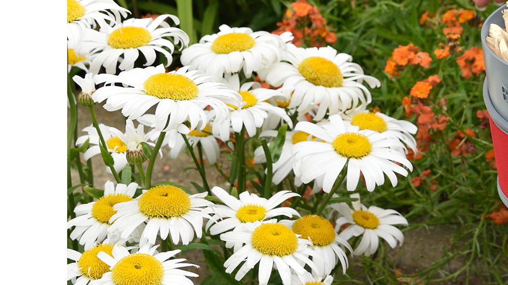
The longest measurement of the white daisy flower located at (167,96) is around 10.1 cm.
The range from the camera to the white daisy flower located at (167,96) is 74.8 cm.
